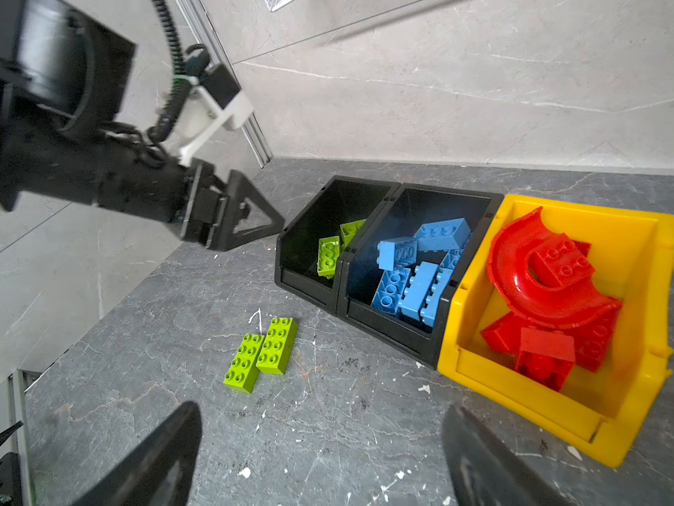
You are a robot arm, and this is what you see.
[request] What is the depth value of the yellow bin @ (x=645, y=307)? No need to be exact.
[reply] Around 0.20 m.
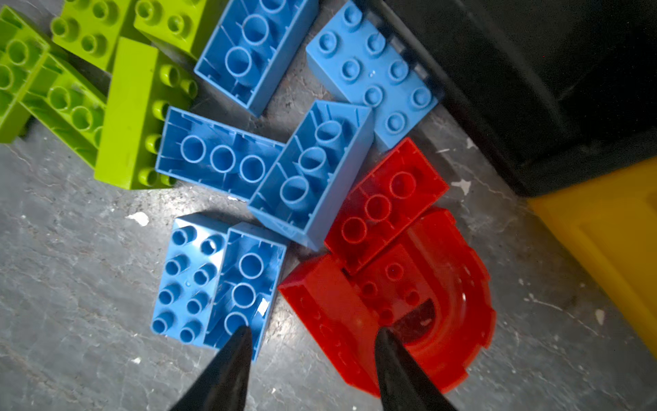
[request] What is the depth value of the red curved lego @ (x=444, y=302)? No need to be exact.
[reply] Around 0.13 m.
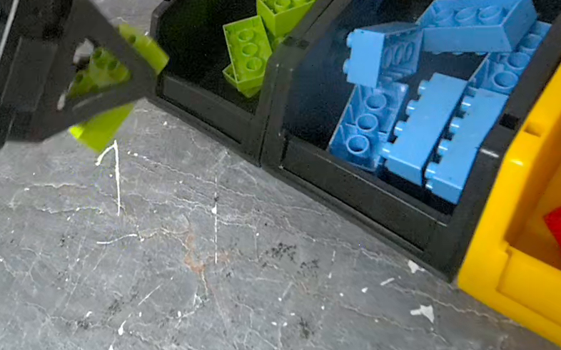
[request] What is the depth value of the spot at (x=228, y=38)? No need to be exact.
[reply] Around 0.37 m.
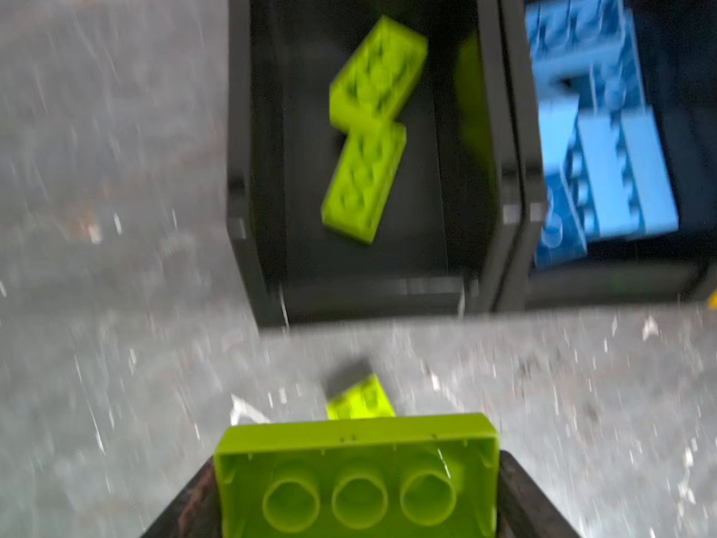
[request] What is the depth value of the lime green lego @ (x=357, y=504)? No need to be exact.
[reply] Around 0.08 m.
